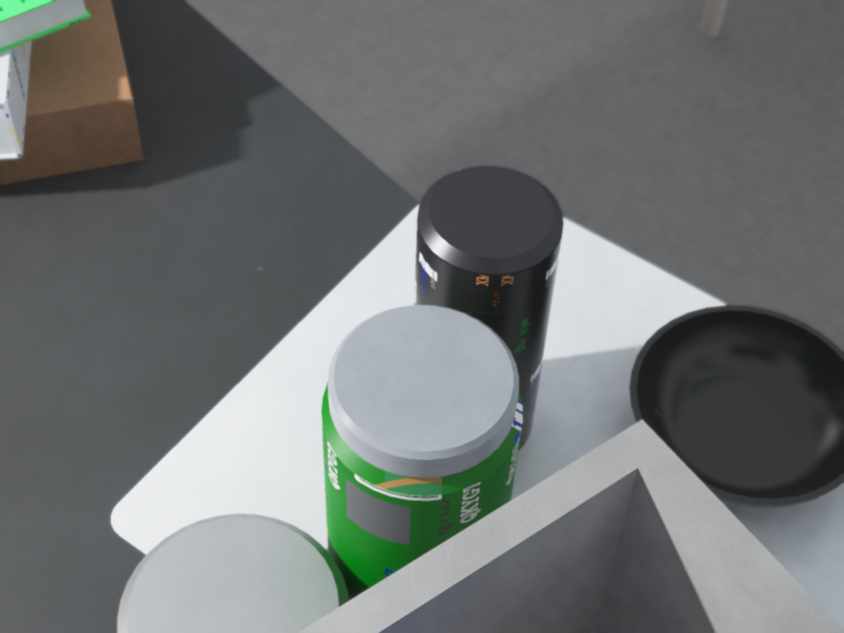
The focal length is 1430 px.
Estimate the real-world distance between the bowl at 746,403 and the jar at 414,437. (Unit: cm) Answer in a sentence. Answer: The distance from the bowl at 746,403 to the jar at 414,437 is 21.1 centimeters.
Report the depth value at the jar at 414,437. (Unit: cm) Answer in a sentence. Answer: In camera coordinates, the jar at 414,437 has a depth of 46.9 centimeters.
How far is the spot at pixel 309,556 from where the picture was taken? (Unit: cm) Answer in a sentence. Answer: The estimated depth of the spot at pixel 309,556 from the camera is 53.6 centimeters.
